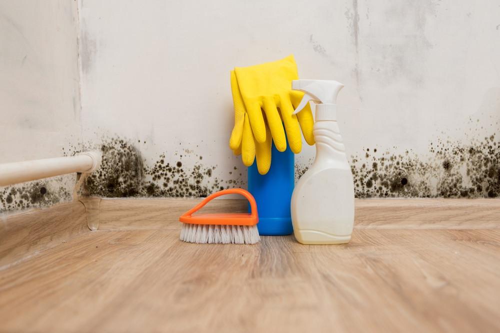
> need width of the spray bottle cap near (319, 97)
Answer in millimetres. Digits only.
83
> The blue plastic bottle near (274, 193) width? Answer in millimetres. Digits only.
73
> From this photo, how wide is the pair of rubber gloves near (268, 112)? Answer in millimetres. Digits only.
129
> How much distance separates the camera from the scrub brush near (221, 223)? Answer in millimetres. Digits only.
846
